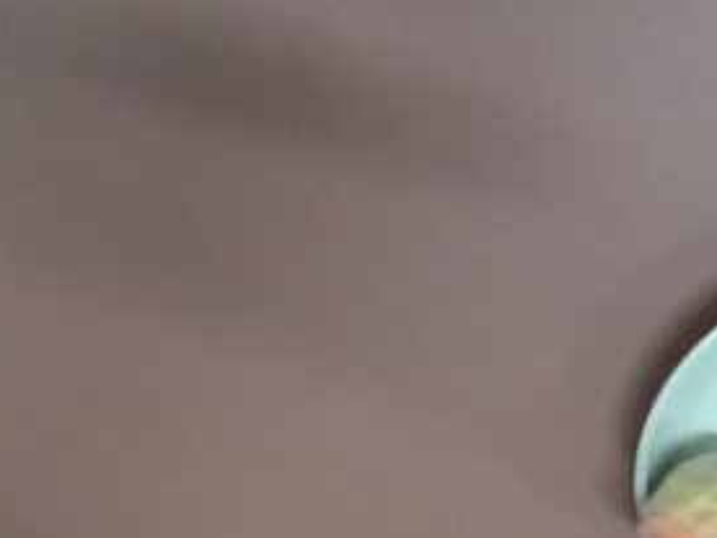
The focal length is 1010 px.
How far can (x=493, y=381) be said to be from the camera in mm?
500

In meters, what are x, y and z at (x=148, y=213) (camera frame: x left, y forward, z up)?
(0.104, 0.508, 0.027)

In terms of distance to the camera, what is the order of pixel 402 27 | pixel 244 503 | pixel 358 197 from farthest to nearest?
pixel 244 503, pixel 358 197, pixel 402 27

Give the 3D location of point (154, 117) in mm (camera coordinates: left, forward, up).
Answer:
(97, 488, 72)

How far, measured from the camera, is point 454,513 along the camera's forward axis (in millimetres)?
534

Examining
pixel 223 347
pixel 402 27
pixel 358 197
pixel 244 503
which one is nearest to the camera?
pixel 402 27

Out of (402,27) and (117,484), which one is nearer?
(402,27)

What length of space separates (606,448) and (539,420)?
0.037 meters

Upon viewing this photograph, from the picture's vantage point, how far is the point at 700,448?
48.0 cm

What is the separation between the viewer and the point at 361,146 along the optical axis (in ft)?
1.539

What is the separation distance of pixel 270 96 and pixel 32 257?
163 mm

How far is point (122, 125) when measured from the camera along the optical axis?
0.493 metres

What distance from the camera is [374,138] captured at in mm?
467

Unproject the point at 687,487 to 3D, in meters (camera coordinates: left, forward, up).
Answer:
(-0.150, 0.447, -0.100)

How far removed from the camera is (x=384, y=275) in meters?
0.491

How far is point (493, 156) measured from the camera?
0.457 m

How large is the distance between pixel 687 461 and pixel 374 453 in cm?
16.2

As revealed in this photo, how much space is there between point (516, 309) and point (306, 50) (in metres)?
0.156

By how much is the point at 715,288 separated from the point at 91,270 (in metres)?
0.312

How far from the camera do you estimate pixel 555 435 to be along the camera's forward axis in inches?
19.81

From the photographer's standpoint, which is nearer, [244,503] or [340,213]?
[340,213]

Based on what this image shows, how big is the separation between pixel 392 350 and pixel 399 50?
0.149 meters

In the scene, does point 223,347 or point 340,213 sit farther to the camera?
point 223,347
